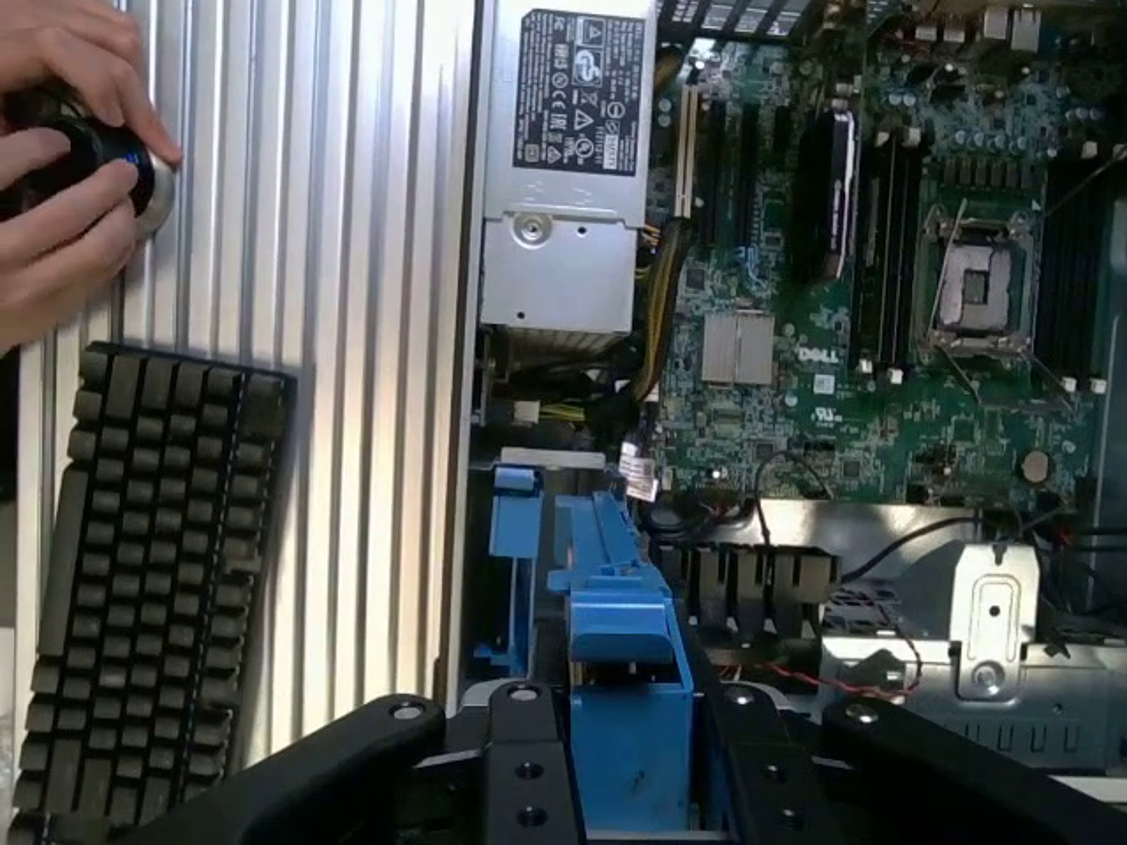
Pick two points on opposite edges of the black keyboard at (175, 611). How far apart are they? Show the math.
Real size ≈ 12.1 cm
Edge pixels: (46, 590), (249, 623)
Size in pixels = √((249 - 46)² + (623 - 590)²) = 206 px
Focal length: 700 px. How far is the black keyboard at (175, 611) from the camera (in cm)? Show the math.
Depth = focal length × real size / size in pixels = 700 × 12.1 / 206 = 41.1 cm
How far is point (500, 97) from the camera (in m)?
0.279
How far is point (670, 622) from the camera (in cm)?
12.6
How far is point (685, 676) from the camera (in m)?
0.118
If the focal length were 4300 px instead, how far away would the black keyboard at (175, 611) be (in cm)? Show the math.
Depth = focal length × real size / size in pixels = 4300 × 12.1 / 206 = 252.6 cm
